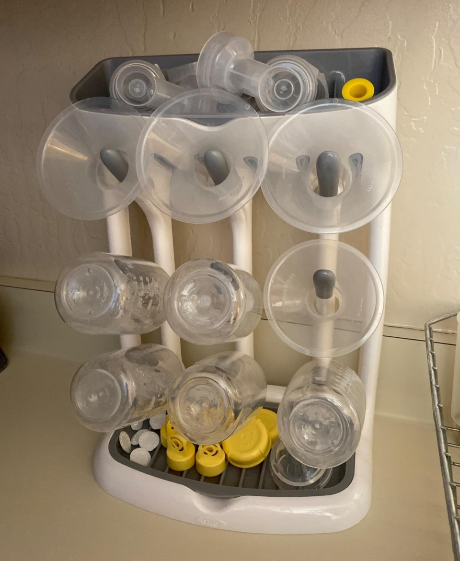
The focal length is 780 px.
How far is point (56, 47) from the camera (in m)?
0.631
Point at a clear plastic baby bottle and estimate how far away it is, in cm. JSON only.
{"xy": [111, 294], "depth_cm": 54.1}
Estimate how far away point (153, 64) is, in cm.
55.7
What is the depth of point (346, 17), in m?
0.557
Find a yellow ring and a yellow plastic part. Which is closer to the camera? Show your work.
Yellow ring: at (358, 89), depth ≈ 52.9 cm
Yellow plastic part: at (248, 445), depth ≈ 59.1 cm
Comparison: 52.9 < 59.1
Answer: yellow ring
